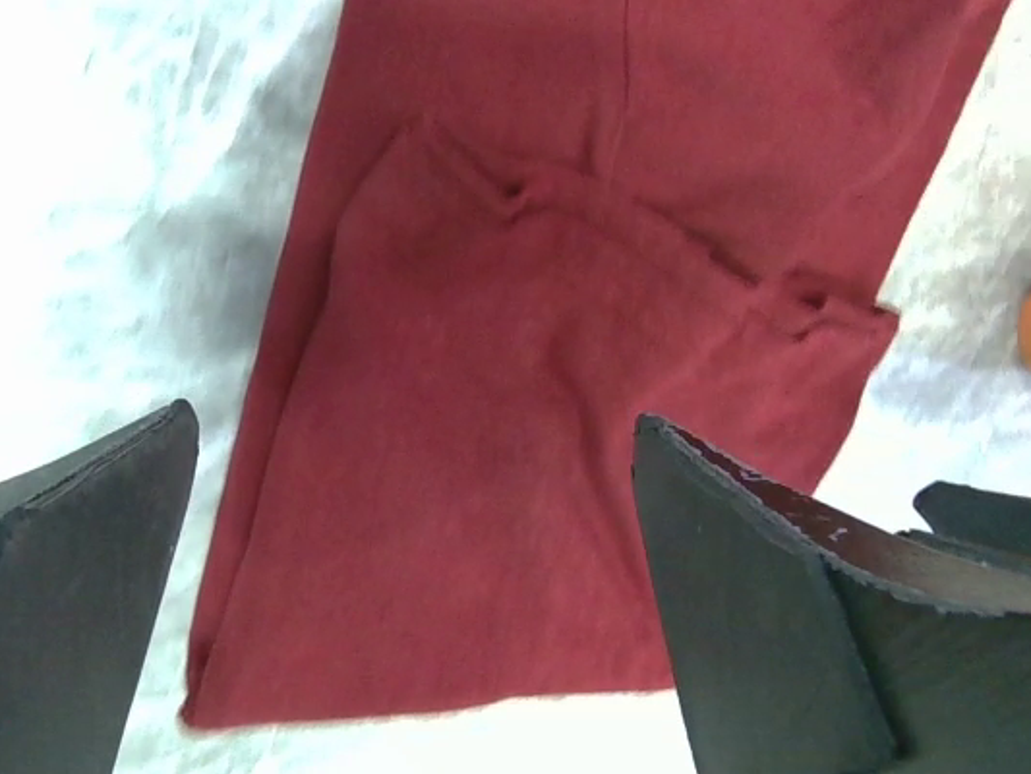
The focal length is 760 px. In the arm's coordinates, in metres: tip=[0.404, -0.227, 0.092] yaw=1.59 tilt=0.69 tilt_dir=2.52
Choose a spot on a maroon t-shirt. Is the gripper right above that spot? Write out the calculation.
Maroon t-shirt: pixel (600, 159)
Going straight down, the gripper lands at: (308, 323)
Offset right in the image ≈ 0.088 m
Offset up in the image ≈ 0.041 m
Image right, in the arm's axes = (cos(yaw), sin(yaw)) = (cos(1.59), sin(1.59)) = (-0.019, 1.000)
Image up, in the arm's axes = (-sin(yaw), cos(yaw)) = (-1.000, -0.019)
Move = offset right × image right + offset up × image up = 0.088 × (-0.019, 1.000) + 0.041 × (-1.000, -0.019) = (-0.043, 0.087) m
Goal = tip + move = (0.404, -0.227) + (-0.043, 0.087) = (0.361, -0.140) m
Length of the move = √((-0.043)² + 0.087²) = 0.097 m
Lined up (within 0.02 m)? 0.097 ≥ 0.02, so no
